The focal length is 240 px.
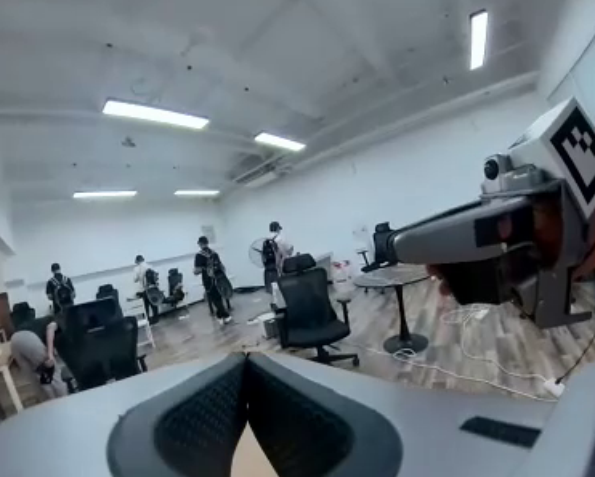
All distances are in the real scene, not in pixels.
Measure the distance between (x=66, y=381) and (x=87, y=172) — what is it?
410.6 cm

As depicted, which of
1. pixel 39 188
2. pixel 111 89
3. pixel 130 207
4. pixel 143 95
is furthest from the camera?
pixel 130 207

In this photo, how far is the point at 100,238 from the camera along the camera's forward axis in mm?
4235

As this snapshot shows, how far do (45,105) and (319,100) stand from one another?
439.8 centimetres

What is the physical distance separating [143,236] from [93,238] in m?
1.215

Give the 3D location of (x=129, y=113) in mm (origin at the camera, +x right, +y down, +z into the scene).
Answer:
(-1583, -1238, 1812)

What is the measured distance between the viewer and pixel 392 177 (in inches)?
182.71

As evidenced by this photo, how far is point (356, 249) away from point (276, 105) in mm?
3225

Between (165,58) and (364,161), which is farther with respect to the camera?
(364,161)

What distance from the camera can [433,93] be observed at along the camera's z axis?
12.489 feet

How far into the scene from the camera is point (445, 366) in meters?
1.749

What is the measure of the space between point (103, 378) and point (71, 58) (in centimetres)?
304.7

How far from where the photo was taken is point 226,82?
3014 mm

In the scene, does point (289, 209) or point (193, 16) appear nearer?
point (193, 16)

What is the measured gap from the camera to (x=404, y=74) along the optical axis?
3932mm

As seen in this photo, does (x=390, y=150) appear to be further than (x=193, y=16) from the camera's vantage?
Yes

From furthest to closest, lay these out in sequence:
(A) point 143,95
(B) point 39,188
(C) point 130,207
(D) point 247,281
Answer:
(D) point 247,281 → (C) point 130,207 → (B) point 39,188 → (A) point 143,95

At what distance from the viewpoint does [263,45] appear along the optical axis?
8.655ft

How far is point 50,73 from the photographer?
142.3 cm

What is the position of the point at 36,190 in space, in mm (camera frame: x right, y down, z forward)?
(-4913, -933, 2920)

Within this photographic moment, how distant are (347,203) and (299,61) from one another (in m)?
2.878

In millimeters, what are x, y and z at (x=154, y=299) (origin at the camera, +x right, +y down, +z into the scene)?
(-3115, 1394, 4667)

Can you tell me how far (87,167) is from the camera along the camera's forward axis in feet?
10.777
